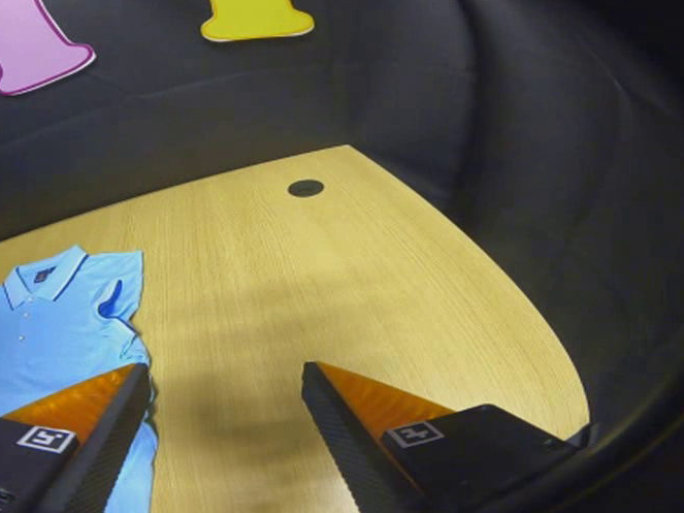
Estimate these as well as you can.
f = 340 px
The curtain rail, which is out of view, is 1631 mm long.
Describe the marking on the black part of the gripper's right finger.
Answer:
It has a square black-and-white marker, like a printed code.
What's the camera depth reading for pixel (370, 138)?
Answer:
about 706 millimeters
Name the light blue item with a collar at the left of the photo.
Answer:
a polo shirt
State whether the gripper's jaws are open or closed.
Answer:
open
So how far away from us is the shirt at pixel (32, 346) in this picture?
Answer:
about 268 millimeters
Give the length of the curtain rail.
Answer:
1631 mm
